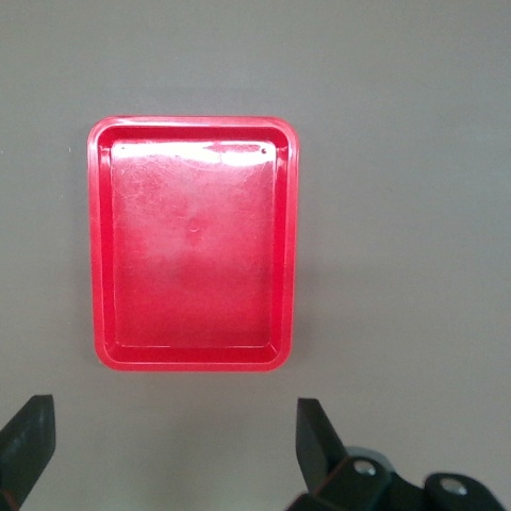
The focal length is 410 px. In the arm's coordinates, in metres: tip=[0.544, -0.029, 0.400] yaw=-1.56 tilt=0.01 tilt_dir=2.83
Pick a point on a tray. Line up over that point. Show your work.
Tray: at (194, 194)
Going straight down, the gripper lands at: (197, 264)
Gap right in the image ≈ -0.002 m
Gap up in the image ≈ 0.095 m
Image right, in the arm's axes = (cos(yaw), sin(yaw)) = (cos(-1.56), sin(-1.56)) = (0.011, -1.000)
Image up, in the arm's axes = (-sin(yaw), cos(yaw)) = (1.000, 0.011)
Move = gap right × image right + gap up × image up = -0.002 × (0.011, -1.000) + 0.095 × (1.000, 0.011) = (0.095, 0.003) m
New position = tip + move = (0.544, -0.029) + (0.095, 0.003) = (0.639, -0.026) m
Distance to move = √(0.095² + 0.003²) = 0.095 m
Already lined up (within 0.02 m)? 0.095 ≥ 0.02, so no
